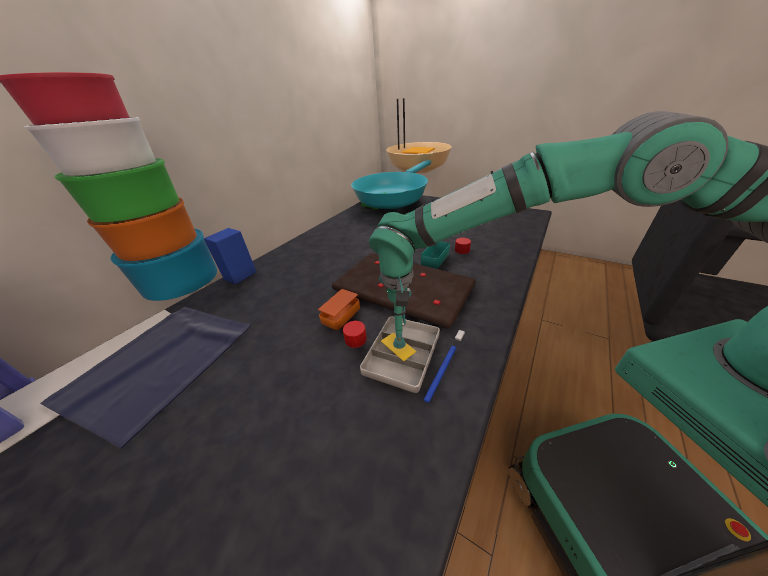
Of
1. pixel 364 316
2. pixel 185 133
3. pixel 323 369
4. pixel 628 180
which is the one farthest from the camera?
pixel 185 133

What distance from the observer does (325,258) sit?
1.158 meters

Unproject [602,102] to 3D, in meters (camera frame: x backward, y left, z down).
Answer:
(-1.818, -1.455, -1.235)

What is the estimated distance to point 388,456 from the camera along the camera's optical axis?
520mm

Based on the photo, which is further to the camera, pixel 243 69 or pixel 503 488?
pixel 243 69

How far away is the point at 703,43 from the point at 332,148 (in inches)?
91.07

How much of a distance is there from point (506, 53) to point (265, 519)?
8.993ft

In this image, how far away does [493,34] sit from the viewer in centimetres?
191.6

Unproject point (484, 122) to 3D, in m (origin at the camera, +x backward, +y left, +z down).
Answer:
(-2.221, -0.818, -1.347)

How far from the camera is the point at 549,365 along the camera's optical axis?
150.5cm

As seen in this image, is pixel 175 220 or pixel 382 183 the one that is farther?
pixel 382 183

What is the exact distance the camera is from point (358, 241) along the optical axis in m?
1.269

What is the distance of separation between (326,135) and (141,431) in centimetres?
218.1

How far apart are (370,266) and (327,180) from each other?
1.568m

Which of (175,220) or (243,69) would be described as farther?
(243,69)

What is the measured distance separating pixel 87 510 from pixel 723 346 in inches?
48.49

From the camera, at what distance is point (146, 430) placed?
0.591m

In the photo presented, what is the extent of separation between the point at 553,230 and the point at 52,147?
2876mm

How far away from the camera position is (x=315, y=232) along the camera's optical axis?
1.381 metres

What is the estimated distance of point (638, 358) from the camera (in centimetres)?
54.5

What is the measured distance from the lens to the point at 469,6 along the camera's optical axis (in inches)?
74.97

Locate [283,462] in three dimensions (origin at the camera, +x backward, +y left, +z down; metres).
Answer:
(-0.523, 0.193, 0.334)

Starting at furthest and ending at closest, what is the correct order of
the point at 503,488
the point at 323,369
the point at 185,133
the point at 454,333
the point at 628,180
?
1. the point at 185,133
2. the point at 503,488
3. the point at 454,333
4. the point at 323,369
5. the point at 628,180
